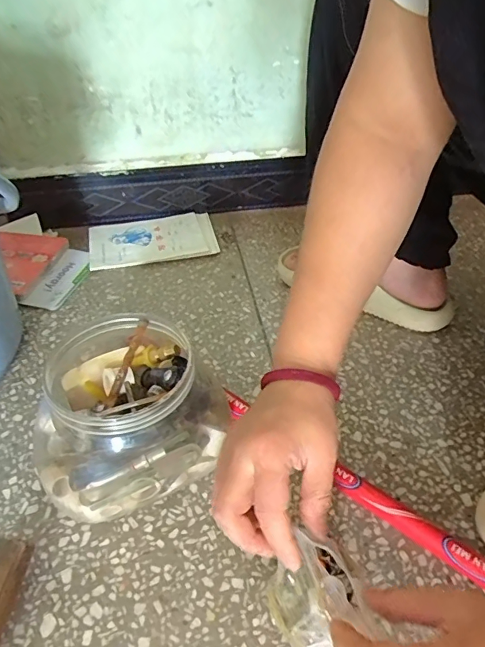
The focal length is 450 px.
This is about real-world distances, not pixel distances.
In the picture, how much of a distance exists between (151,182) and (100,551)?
0.587m

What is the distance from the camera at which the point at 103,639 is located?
34.5cm

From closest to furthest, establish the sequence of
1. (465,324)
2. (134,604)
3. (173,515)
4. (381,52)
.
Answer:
(381,52) → (134,604) → (173,515) → (465,324)

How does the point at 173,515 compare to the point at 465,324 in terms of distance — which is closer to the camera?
the point at 173,515

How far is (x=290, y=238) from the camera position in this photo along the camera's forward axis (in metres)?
0.773

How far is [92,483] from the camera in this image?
0.351 m

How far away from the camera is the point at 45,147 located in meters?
0.729

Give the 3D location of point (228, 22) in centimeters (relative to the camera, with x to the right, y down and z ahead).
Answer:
(-2.1, -44.0, 66.2)

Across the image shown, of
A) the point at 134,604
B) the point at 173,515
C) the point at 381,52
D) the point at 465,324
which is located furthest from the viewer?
the point at 465,324

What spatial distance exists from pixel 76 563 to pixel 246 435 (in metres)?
0.211

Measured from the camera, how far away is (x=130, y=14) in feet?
2.063

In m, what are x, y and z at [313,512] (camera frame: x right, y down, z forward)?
(0.046, 0.123, 0.295)

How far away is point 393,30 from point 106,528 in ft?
1.437

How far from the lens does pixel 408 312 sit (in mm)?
588

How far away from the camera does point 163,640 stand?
34.4 cm

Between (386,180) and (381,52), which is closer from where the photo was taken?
(381,52)

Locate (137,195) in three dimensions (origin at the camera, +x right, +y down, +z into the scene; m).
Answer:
(-0.184, -0.224, 0.789)

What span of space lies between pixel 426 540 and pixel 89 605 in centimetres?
28.2

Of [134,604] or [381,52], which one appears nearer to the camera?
[381,52]

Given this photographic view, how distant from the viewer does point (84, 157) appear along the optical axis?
0.740 meters

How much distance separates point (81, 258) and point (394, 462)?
54.4 centimetres

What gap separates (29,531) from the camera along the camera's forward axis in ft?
1.330

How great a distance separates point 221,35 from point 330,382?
0.591 m
